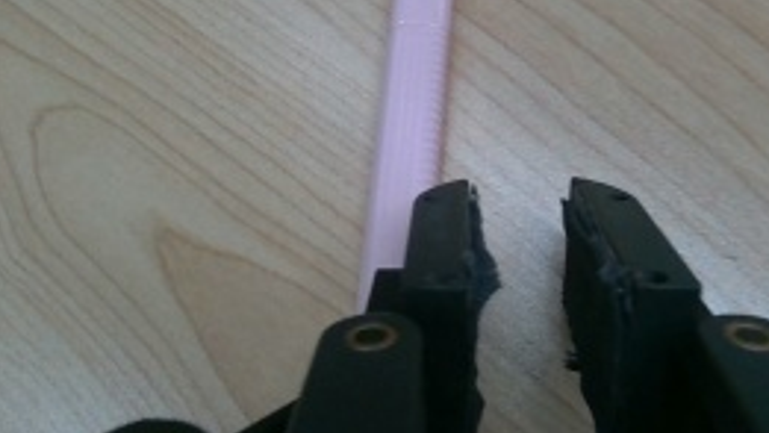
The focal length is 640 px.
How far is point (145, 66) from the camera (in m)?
0.141
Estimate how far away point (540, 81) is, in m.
0.131
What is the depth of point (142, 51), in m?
0.142
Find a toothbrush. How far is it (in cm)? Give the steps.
Location: (411, 125)
Opposite edges: (386, 76), (442, 82)
Size in the image = sqrt((442 - 386)^2 + (82 - 76)^2) = 56 px
True size: about 1.2 cm
Depth = focal length * true size / size in the image = 640 * 1.2 / 56 = 13.7 cm
